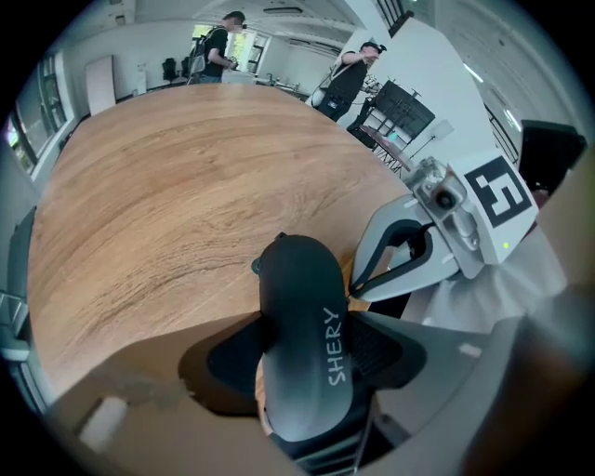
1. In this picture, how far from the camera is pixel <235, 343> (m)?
The camera is 0.053 m from pixel <235, 343>.
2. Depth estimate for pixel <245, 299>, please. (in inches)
4.7 in from the camera.
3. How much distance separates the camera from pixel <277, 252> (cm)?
It's about 9.4 cm away.
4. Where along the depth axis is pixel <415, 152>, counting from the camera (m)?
2.214 m.
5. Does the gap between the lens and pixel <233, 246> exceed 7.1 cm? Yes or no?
Yes
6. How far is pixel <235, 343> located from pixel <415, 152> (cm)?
roughly 380.4 cm
